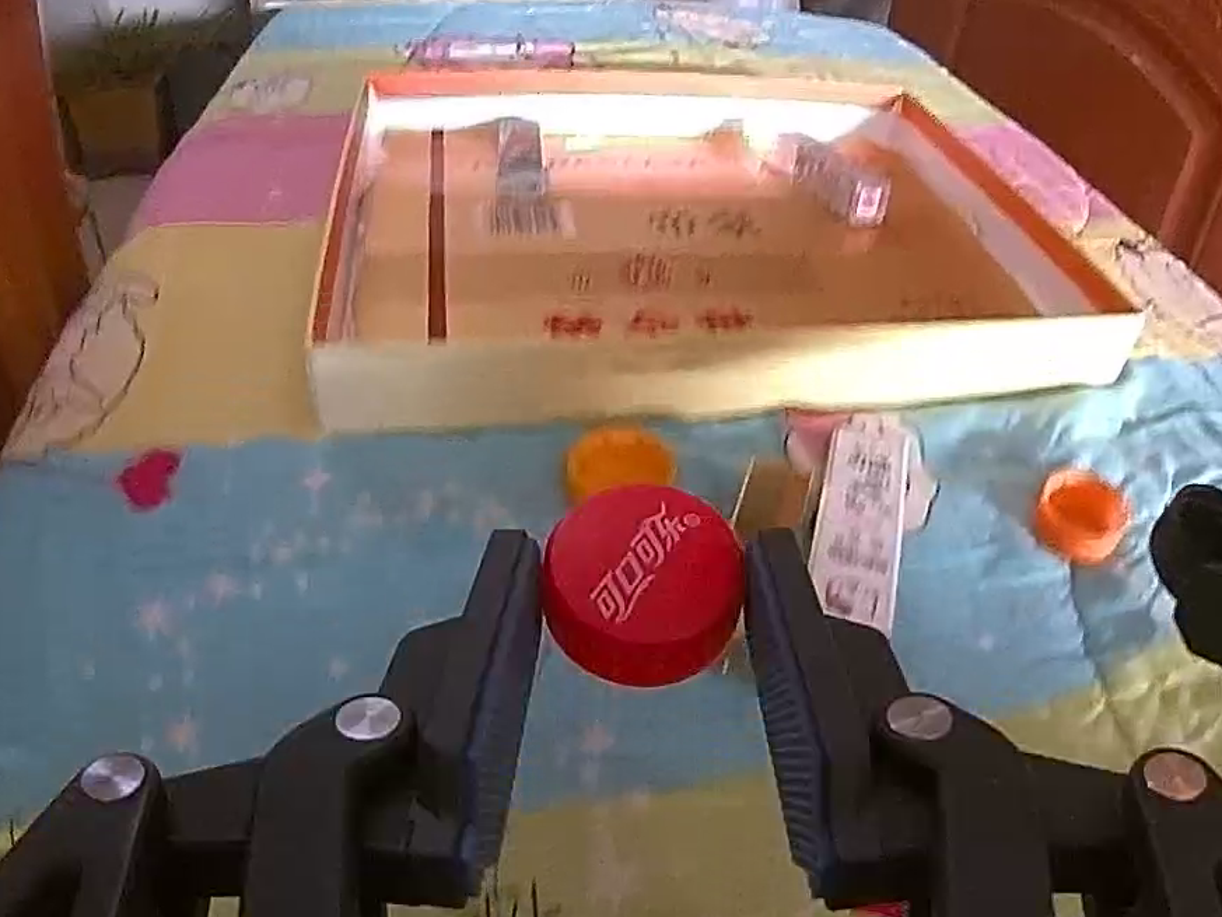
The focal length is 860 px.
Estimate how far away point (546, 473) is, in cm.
24.5
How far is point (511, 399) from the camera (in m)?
0.252
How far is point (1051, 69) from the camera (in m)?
0.849
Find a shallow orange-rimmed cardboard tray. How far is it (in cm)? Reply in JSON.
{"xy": [666, 272], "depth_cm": 33.3}
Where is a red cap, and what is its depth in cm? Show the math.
Position in the image: (643, 569)
Opposite edges: (643, 486), (643, 685)
Apparent size = 685 - 486 = 199 px
Physical size: about 2.9 cm
Distance = focal length * physical size / apparent size = 860 * 2.9 / 199 = 12.5 cm
